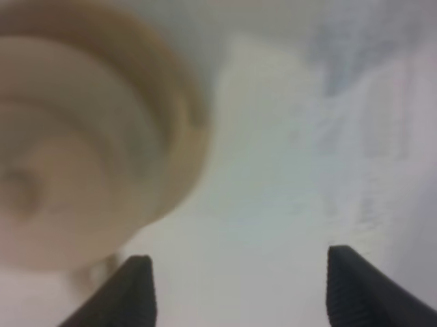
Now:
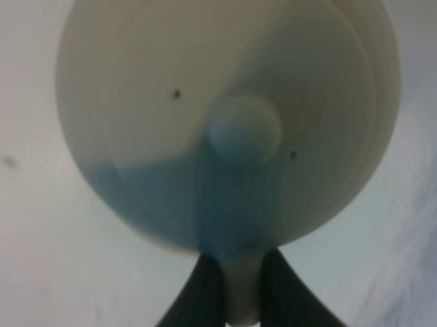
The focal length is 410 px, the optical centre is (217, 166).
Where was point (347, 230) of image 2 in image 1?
[288, 156]
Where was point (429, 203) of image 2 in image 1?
[359, 98]
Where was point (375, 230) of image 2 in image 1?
[317, 146]
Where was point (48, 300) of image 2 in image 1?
[59, 305]
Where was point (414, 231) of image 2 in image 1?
[359, 133]
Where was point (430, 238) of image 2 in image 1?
[379, 133]
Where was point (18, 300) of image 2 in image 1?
[36, 313]
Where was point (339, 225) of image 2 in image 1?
[278, 154]
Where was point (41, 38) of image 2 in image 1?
out of view
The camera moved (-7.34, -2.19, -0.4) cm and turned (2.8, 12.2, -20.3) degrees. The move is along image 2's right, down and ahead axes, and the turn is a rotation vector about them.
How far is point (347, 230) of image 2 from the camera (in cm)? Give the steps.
Same point in image 1: (288, 156)
Lens distortion: small
With the camera's turn undone = (288, 156) rotated by (-2.8, -12.2, 20.3) degrees = (197, 185)
Parallax in x = 197 − 347 = -150 px
Pixels from centre = 197 − 217 = -20 px
Depth = (focal length × move right − pixels from centre × move ahead) / parallax = (410 × (-7.34) − (-20) × (-0.4)) / (-150) = (-3009.4 − 8) / (-150) = -3017.4 / (-150) = 20.1 cm
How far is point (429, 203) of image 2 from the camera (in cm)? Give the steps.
Same point in image 1: (359, 98)
Lens distortion: small
With the camera's turn undone = (359, 98) rotated by (-2.8, -12.2, 20.3) degrees = (278, 157)
Parallax in x = 278 − 429 = -151 px
Pixels from centre = 278 − 217 = 61 px
Depth = (focal length × move right − pixels from centre × move ahead) / parallax = (410 × (-7.34) − 61 × (-0.4)) / (-151) = (-3009.4 − (-24.4)) / (-151) = -2985 / (-151) = 19.8 cm
